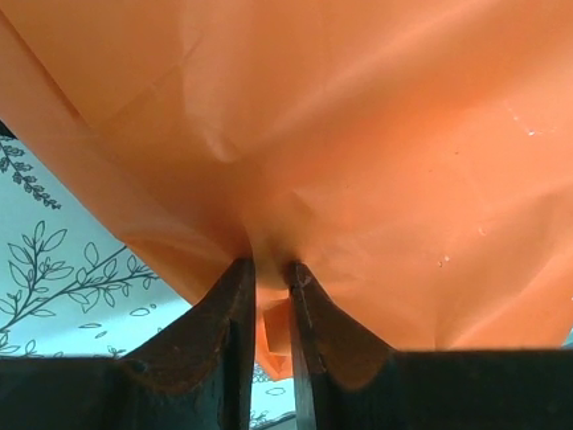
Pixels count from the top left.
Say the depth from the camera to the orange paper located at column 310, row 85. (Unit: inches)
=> 4.8 in.
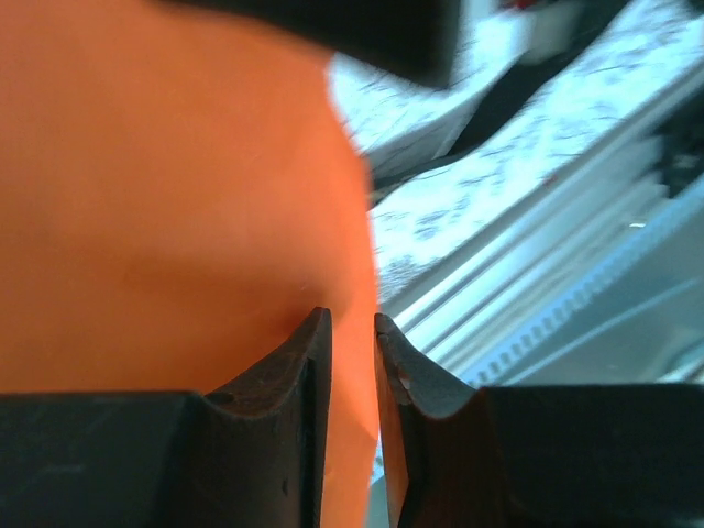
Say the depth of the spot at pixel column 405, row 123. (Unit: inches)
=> 7.8 in.
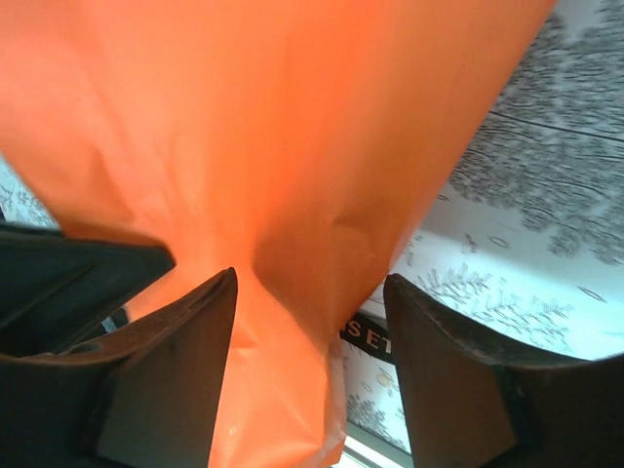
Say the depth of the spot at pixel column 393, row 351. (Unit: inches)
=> 5.4 in.
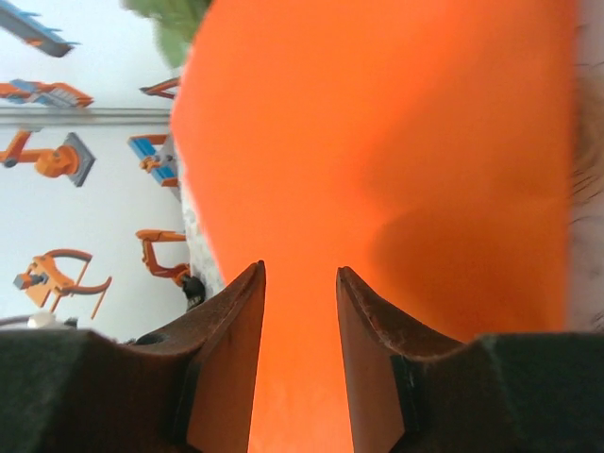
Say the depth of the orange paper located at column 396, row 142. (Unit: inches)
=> 6.2 in.
